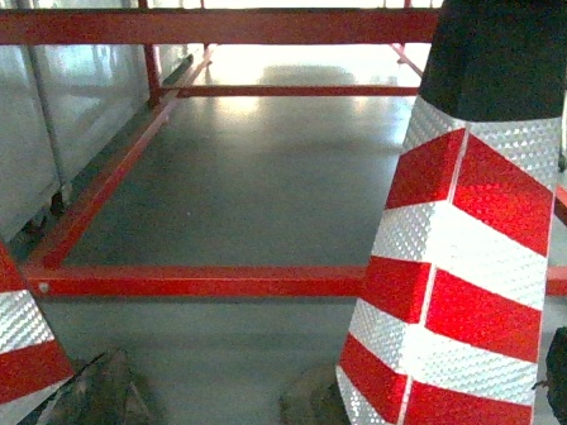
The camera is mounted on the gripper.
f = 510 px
distance camera the surface at x=458, y=180
[inches] No need to be exact.
about 18 in

How far is the surface at x=138, y=89 to the surface at x=523, y=330? [inches] No need to be exact.
about 72 in

Which is closer to where the photo was taken from, the surface at x=104, y=386 or the surface at x=523, y=330?
the surface at x=104, y=386

The surface at x=532, y=118 is how far from the surface at x=415, y=364? [inches] No need to be exact.
about 10 in

What's the distance to the surface at x=75, y=397 from the camera position? [inches] No need to be exact.
about 3 in

what's the real distance the surface at x=458, y=180 to the surface at x=75, y=397
[inches] No need to be exact.
about 17 in

